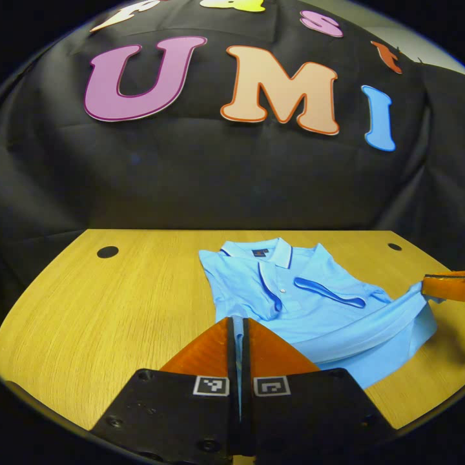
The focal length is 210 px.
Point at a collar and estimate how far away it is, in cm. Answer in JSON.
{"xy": [236, 249], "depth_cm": 45.2}
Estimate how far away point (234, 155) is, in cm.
45.3
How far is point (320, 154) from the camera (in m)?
0.490
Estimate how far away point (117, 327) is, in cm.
22.5
